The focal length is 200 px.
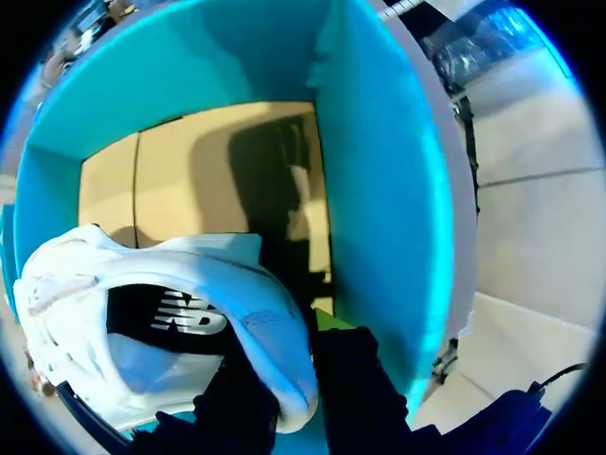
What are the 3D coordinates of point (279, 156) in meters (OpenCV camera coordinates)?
(-0.021, -0.072, 0.182)

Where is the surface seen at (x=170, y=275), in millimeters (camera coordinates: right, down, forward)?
(-61, 20, 77)

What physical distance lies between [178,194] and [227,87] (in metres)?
0.116

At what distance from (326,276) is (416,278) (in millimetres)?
129

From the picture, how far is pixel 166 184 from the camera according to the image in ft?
0.559

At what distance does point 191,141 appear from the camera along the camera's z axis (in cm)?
17.2

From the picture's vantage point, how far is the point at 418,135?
5.1cm

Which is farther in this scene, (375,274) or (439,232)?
(375,274)

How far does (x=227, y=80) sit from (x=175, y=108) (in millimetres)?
69

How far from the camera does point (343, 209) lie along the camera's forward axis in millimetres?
145

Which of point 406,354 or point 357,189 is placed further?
point 357,189

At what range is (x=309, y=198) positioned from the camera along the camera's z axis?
0.185m

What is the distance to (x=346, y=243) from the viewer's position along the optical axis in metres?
0.145

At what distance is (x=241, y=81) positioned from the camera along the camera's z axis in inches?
5.46

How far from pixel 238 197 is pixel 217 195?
0.021m

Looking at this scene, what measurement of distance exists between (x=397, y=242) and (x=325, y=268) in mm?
118

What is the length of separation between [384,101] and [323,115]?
11.0 cm

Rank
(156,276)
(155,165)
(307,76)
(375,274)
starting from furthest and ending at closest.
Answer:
1. (155,165)
2. (307,76)
3. (375,274)
4. (156,276)

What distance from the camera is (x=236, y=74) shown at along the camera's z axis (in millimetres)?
126

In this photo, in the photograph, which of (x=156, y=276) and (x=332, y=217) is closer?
(x=156, y=276)

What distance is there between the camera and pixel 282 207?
183mm

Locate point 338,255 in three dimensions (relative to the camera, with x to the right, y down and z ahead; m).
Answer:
(0.031, 0.020, 0.167)

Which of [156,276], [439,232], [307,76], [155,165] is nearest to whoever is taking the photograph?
[439,232]
